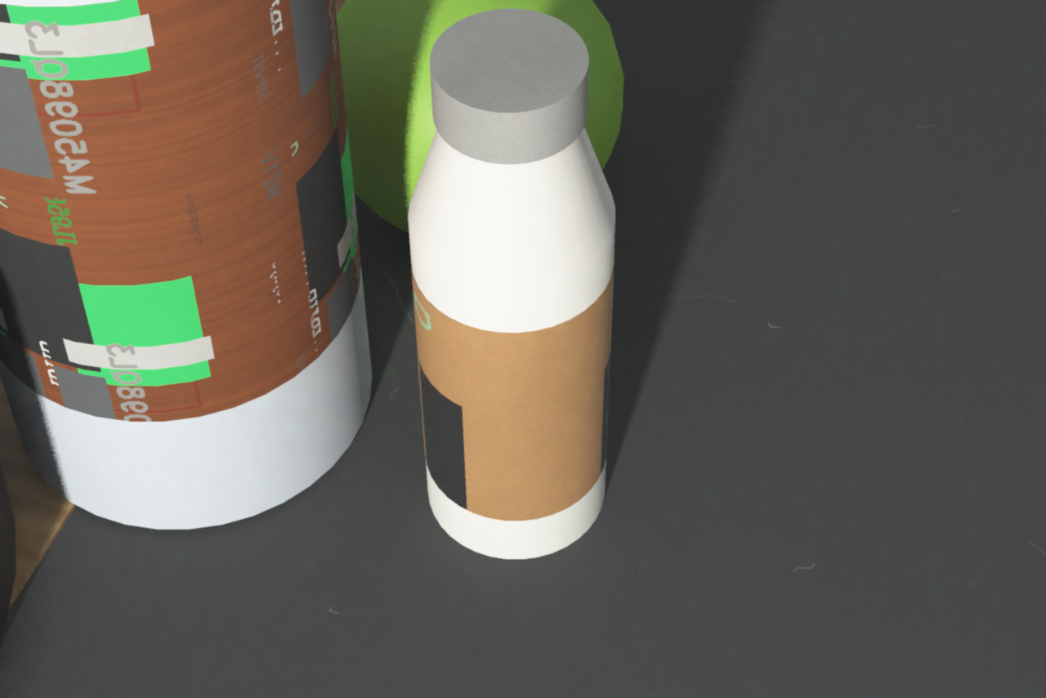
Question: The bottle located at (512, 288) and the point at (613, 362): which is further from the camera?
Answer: It's the point at (613, 362).

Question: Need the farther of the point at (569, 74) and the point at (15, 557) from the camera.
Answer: The point at (15, 557).

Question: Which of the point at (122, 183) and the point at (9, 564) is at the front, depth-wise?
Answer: The point at (122, 183) is in front.

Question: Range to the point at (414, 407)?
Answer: Depth: 48.7 centimeters.

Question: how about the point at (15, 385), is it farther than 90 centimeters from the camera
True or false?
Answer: false

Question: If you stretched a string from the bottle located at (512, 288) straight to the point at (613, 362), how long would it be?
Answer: Approximately 11.3 centimeters.

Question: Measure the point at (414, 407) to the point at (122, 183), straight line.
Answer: Around 12.9 centimeters.

